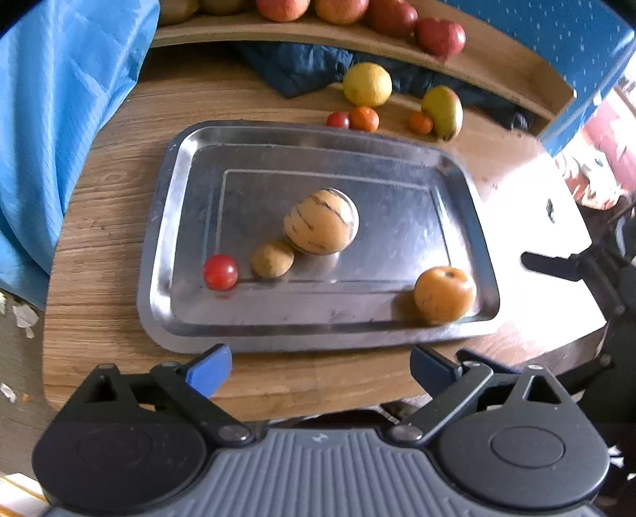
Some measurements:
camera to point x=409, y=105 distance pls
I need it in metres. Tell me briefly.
Looking through the camera, point x=409, y=105 is about 0.333 m away.

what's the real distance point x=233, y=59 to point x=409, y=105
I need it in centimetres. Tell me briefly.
Point x=233, y=59 and point x=409, y=105 sit about 24.4 cm from each other.

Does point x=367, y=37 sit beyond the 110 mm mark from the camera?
yes

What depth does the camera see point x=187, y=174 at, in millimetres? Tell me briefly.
Measured from the camera, point x=187, y=174 is 225 mm away.

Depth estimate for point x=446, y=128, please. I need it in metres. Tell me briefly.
In this image, the depth of point x=446, y=128 is roughly 0.296 m.

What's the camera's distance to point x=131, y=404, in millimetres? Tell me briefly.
Relative to the camera, point x=131, y=404 sits at a depth of 61 mm.

